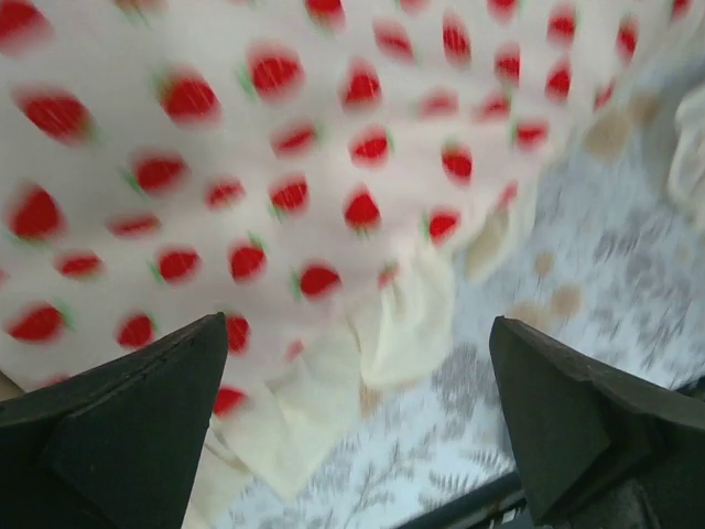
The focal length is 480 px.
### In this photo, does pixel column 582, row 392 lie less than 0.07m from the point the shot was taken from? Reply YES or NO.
NO

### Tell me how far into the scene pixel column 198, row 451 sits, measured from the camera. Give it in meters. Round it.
0.13

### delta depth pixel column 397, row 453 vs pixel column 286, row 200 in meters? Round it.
0.17

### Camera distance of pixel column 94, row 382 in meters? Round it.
0.09

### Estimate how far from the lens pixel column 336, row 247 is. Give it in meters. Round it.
0.20

